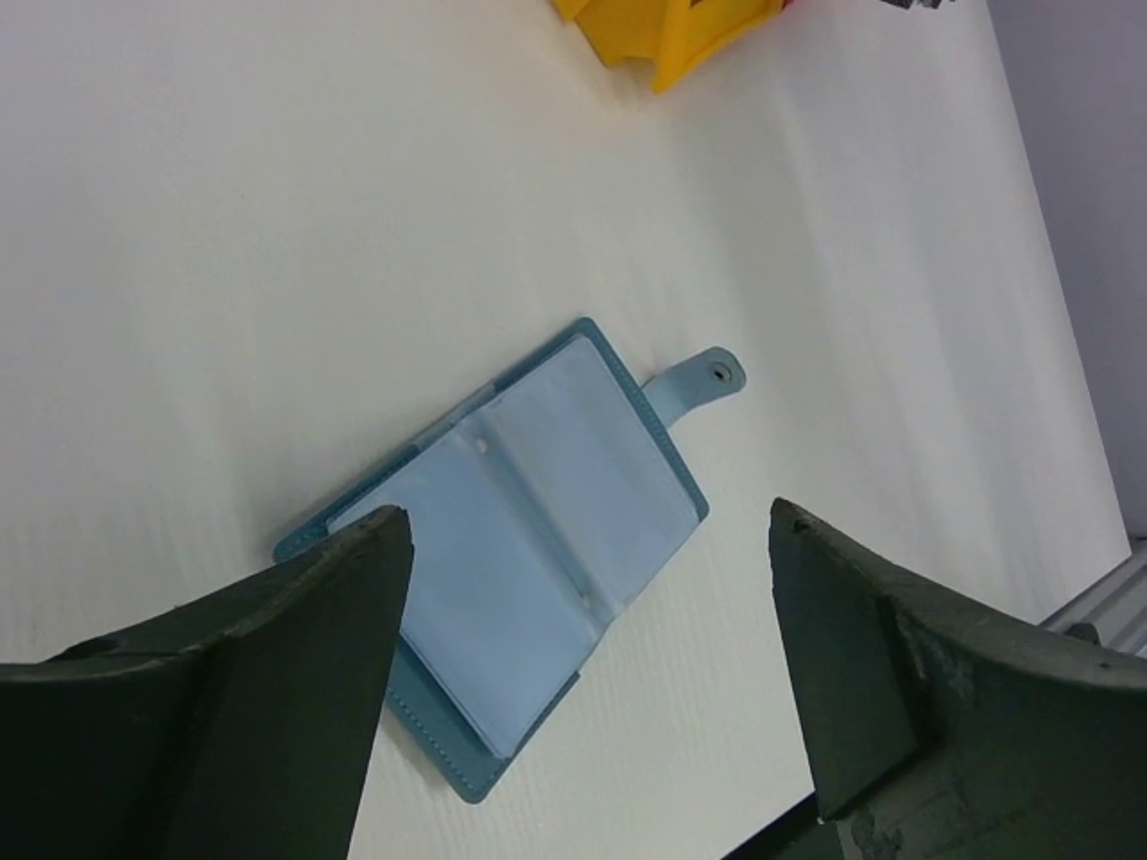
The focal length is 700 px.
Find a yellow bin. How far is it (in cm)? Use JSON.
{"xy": [674, 34], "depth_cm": 29.6}
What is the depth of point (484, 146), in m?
0.282
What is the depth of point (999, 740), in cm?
6.4
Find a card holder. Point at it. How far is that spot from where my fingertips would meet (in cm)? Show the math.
Where the fingertips would meet: pixel (587, 521), depth ≈ 14.9 cm
Card holder: pixel (551, 493), depth ≈ 25.9 cm
Forward = object depth - fingertip depth = 25.9 - 14.9 = 11.0 cm
Right of the fingertips ≈ -1.3 cm
Down from the fingertips ≈ 0.4 cm
Distance = sqrt(forward^2 + right^2 + down^2) = sqrt(11.0^2 + (-1.3)^2 + 0.4^2) = 11.1 cm
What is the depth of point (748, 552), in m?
0.327
